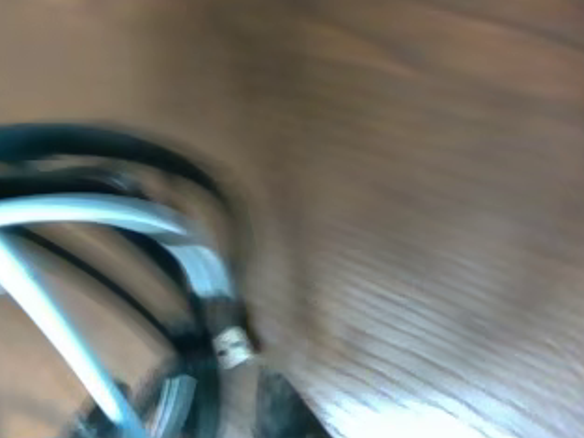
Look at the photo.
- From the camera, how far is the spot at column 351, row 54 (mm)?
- 220 mm.
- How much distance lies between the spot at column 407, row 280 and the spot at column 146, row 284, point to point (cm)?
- 11.5 cm.
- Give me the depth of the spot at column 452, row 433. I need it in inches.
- 7.5 in.
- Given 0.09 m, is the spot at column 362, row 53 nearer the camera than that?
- No.
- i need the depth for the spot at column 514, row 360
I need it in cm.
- 18.3 cm.
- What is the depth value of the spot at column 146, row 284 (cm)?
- 25.9 cm.
